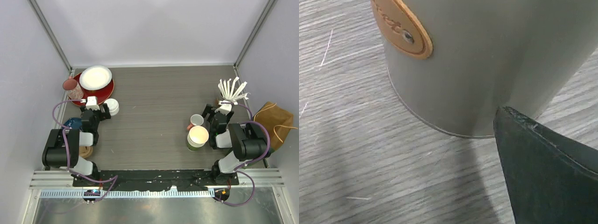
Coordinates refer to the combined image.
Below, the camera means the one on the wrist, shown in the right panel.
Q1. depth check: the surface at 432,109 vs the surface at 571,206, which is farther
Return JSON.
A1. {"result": "surface at 432,109"}

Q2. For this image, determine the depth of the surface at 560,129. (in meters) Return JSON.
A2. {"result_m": 0.202}

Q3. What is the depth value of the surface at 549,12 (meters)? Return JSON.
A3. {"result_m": 0.093}

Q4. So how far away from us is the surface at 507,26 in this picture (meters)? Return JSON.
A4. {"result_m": 0.098}

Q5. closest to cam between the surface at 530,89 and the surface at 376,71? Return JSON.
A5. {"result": "surface at 530,89"}

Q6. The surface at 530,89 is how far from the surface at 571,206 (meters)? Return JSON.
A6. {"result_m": 0.061}

